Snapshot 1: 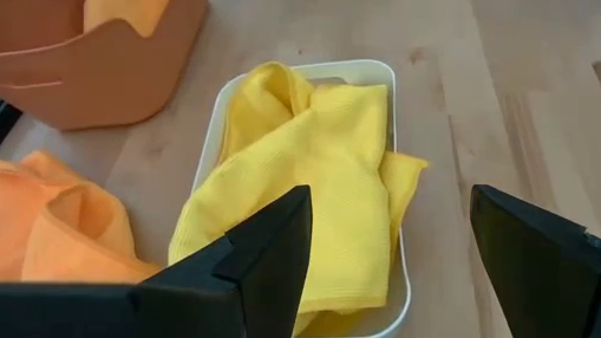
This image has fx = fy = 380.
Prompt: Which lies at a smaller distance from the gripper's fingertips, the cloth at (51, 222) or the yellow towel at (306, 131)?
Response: yellow towel

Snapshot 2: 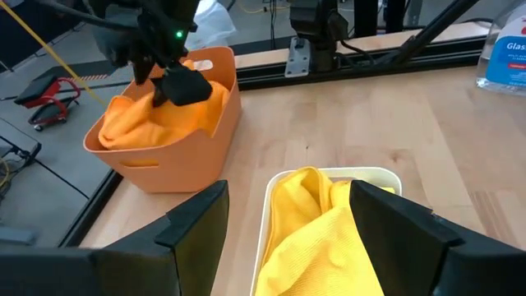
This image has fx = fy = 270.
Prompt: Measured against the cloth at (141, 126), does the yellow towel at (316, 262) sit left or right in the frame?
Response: right

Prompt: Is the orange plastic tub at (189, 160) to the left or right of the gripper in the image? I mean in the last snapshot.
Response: left

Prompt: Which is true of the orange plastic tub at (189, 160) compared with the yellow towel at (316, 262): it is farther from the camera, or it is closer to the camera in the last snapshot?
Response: farther

